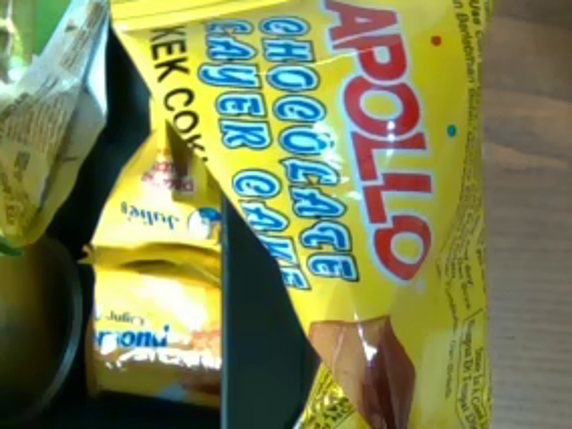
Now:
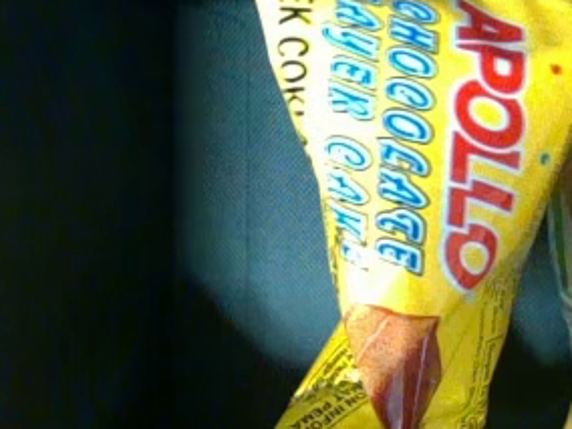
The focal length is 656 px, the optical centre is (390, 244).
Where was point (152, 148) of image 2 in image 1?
out of view
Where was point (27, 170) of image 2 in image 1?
out of view
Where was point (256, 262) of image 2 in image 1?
out of view
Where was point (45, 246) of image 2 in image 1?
out of view
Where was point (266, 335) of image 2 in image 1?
out of view
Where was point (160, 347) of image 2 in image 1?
out of view
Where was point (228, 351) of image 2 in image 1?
out of view
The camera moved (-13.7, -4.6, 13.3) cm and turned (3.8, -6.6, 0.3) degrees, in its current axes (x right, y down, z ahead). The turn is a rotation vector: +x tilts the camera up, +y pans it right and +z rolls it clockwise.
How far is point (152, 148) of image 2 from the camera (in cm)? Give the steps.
Same point in image 1: out of view, so can't triangulate
Depth by eye ~ 14.6 cm
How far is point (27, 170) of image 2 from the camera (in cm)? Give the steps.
Same point in image 1: out of view, so can't triangulate
Depth by eye ~ 11.0 cm
